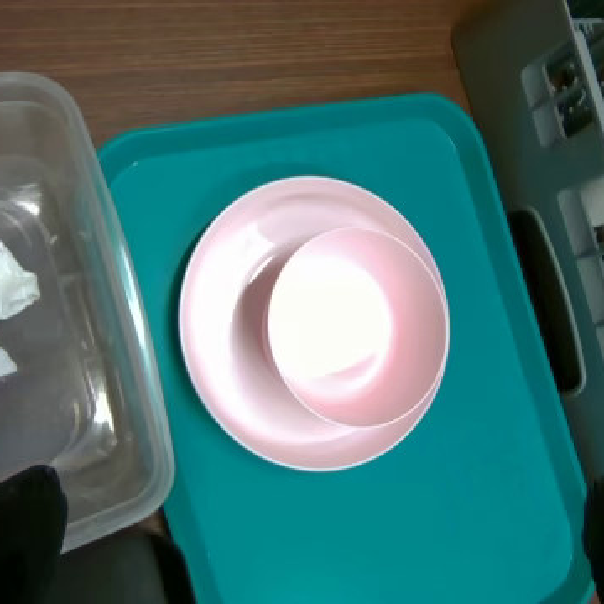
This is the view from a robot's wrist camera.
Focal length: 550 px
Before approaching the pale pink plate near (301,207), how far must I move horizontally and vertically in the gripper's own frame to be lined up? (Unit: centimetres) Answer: left: 1.7 centimetres, down: 2.9 centimetres
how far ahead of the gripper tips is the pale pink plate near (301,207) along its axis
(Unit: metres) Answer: 0.280 metres
